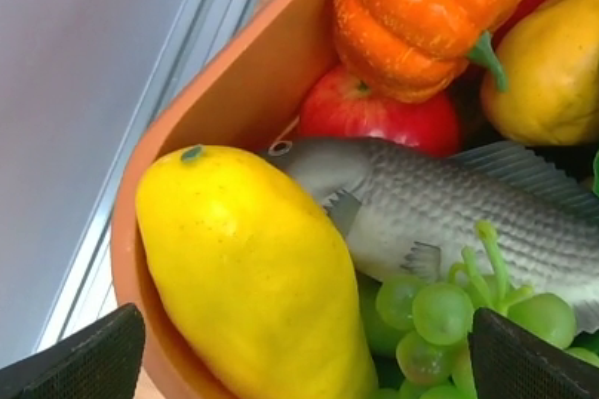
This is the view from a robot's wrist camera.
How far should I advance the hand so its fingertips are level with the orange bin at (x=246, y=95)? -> Close to 10.2 cm.
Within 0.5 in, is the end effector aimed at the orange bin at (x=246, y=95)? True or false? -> False
